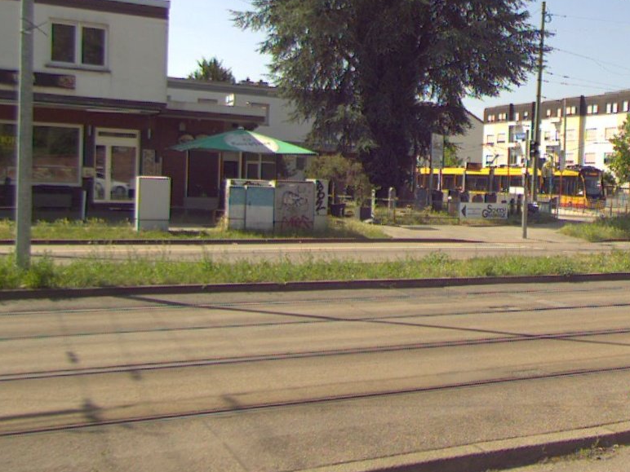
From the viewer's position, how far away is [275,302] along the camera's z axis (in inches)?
386

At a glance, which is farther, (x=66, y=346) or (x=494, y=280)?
(x=494, y=280)

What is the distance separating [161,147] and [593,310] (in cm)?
2366

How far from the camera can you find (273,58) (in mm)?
41467

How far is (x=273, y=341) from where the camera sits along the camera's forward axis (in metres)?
7.69

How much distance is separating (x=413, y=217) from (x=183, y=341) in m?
21.5

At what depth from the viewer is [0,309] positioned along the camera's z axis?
9.25m

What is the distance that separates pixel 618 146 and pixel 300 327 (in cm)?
7267

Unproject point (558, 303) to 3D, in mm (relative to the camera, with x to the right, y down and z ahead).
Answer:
(3112, 836, 9940)

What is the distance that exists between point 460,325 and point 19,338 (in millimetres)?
4177

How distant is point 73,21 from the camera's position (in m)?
26.8

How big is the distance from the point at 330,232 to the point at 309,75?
612 inches

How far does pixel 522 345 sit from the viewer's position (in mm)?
7501

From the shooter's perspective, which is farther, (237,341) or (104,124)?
(104,124)

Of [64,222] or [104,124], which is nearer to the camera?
[64,222]

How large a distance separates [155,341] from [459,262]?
6.68m

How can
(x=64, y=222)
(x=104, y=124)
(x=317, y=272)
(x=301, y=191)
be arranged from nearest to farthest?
(x=317, y=272), (x=64, y=222), (x=301, y=191), (x=104, y=124)

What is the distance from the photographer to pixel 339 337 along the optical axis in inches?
304

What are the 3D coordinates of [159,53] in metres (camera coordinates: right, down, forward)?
(-5.02, -5.84, 27.69)

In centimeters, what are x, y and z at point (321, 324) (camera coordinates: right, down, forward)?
(9, 87, 840)

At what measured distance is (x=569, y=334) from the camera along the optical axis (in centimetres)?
806

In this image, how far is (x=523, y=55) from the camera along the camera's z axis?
39351 mm

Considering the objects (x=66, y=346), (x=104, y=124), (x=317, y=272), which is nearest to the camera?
(x=66, y=346)
